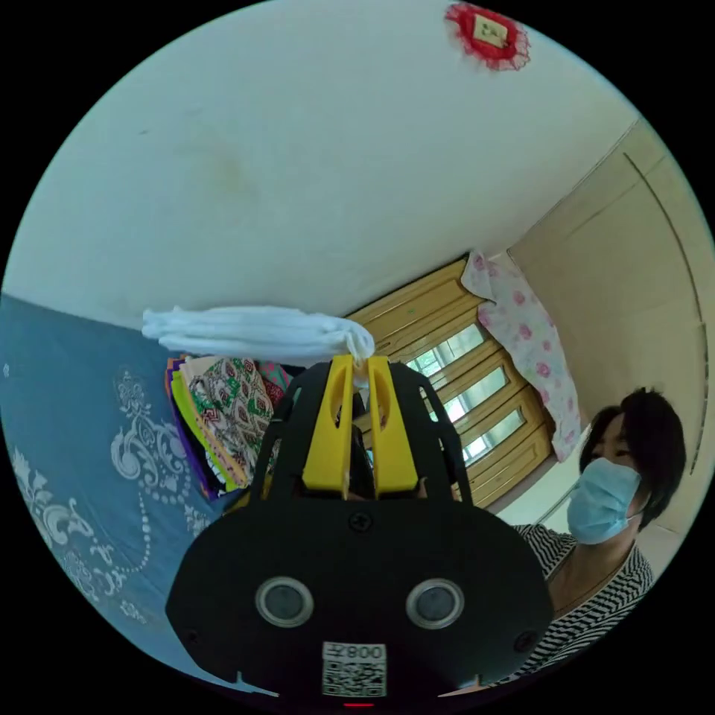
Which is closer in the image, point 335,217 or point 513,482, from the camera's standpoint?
point 335,217

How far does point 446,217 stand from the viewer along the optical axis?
1274mm

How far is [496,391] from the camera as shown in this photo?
7.069ft

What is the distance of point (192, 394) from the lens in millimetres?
580

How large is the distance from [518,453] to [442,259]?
253.9 cm

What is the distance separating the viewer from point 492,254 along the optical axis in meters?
2.406

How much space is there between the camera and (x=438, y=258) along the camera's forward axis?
6.498 feet

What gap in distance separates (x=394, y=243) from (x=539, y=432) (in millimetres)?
2833

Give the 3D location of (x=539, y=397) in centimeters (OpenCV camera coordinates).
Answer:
(231.2, 43.6, 206.1)

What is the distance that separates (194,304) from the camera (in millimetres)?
871

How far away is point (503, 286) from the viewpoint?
7.095 ft

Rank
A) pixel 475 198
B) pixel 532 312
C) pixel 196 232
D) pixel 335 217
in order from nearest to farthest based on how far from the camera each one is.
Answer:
pixel 196 232, pixel 335 217, pixel 475 198, pixel 532 312

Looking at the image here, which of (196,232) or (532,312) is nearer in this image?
(196,232)

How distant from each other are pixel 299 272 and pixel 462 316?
6.052 ft

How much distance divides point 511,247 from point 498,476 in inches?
129.59

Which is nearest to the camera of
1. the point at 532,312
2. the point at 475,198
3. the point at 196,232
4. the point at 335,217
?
the point at 196,232

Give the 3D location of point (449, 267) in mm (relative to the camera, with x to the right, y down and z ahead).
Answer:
(1085, -1156, 2237)

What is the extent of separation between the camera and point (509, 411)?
211.5 cm

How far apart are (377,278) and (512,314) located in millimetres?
1731

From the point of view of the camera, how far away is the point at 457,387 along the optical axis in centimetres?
218.3

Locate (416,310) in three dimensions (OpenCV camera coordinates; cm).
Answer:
(63.1, -58.1, 221.9)

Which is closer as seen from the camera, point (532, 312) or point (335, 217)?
point (335, 217)

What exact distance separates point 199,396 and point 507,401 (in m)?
2.827
